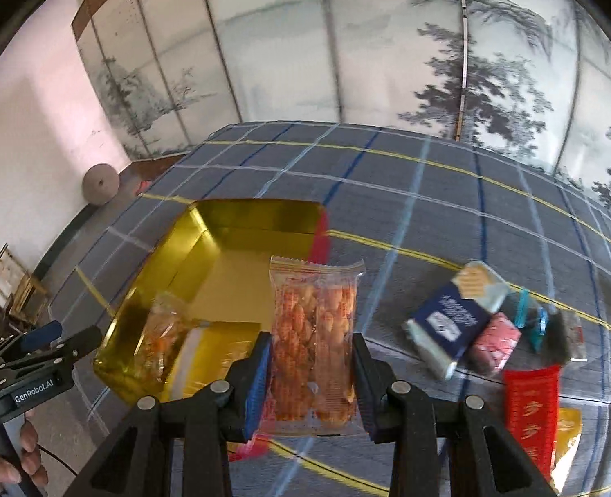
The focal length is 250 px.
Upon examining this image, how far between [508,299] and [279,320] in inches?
9.14

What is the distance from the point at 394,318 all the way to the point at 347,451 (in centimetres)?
11.9

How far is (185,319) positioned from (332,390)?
0.169 meters

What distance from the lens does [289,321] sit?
0.114m

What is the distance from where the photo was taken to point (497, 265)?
0.722 feet

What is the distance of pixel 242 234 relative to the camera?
30.5cm

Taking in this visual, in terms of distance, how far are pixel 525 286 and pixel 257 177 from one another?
413 millimetres

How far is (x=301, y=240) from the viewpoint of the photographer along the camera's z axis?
282mm

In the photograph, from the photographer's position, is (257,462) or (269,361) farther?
(257,462)

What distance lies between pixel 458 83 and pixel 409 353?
3.002ft

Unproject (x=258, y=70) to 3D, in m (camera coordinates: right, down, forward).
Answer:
(-0.206, -0.795, 0.896)

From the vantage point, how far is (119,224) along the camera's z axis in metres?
0.409

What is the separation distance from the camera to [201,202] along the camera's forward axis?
0.291 meters

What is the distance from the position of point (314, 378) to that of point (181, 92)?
1.551 metres

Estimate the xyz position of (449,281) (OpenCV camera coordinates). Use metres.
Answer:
(0.133, 0.028, 0.204)

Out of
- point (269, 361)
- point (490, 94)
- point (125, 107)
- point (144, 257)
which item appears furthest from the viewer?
point (125, 107)

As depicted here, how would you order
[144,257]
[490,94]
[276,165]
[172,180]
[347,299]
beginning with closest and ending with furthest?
[347,299] < [144,257] < [276,165] < [172,180] < [490,94]

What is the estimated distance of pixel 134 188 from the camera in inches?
83.90

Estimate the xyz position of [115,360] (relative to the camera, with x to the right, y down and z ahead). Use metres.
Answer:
(-0.193, 0.106, 0.181)

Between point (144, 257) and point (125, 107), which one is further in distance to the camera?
point (125, 107)

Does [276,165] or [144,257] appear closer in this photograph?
[144,257]

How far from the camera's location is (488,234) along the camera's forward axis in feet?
0.823

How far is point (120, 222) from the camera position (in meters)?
0.412
